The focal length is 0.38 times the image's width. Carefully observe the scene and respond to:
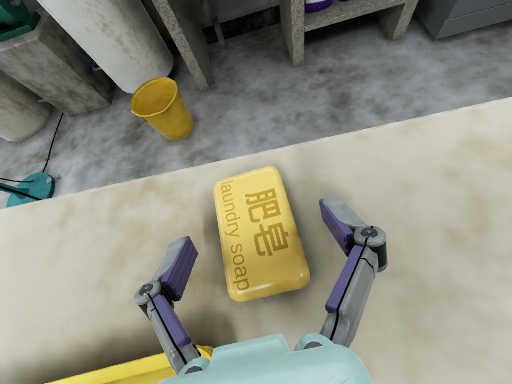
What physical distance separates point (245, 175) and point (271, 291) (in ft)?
0.255

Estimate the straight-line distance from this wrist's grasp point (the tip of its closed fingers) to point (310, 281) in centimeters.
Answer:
5.6

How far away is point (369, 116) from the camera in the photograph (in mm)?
1117

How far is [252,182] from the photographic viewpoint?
0.484 feet

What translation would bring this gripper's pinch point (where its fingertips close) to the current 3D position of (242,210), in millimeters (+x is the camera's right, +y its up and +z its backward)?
(-9, 12, -14)

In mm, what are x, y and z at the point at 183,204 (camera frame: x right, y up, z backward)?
(-65, -11, -187)

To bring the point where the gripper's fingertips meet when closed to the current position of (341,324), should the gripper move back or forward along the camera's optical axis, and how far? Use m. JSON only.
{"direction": "back", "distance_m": 0.065}

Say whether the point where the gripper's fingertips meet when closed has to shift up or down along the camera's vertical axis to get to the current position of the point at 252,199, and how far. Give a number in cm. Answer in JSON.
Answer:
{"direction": "up", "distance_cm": 1.9}

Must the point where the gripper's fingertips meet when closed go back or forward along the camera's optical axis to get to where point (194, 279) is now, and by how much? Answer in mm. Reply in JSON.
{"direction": "forward", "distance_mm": 33}

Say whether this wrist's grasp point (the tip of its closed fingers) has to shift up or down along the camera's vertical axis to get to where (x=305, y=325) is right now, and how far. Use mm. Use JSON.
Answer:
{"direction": "down", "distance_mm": 62}

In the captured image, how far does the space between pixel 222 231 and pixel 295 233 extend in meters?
0.048

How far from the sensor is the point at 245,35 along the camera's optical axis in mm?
1596

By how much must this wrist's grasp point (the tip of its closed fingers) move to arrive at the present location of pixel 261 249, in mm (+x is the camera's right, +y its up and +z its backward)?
(4, -11, -1)

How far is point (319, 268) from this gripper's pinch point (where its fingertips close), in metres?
0.056

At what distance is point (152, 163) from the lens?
1.298 meters

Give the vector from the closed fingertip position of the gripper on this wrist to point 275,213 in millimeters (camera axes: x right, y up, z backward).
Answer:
(13, 10, -8)

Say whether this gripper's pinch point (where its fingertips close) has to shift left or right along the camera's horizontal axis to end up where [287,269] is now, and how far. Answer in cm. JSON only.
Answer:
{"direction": "right", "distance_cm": 1.9}

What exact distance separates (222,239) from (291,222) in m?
0.047

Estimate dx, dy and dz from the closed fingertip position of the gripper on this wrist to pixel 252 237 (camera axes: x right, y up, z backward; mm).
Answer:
(-2, -5, -5)

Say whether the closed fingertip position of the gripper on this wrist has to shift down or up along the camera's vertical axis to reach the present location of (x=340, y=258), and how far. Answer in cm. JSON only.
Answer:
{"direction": "down", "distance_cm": 2.2}
